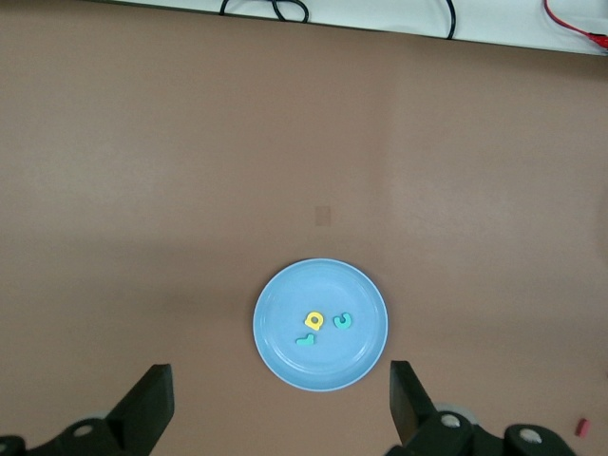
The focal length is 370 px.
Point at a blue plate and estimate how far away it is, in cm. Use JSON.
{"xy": [315, 356], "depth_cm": 56.1}
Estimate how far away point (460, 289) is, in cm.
56.0
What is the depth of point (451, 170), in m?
0.55
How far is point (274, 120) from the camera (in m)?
0.55
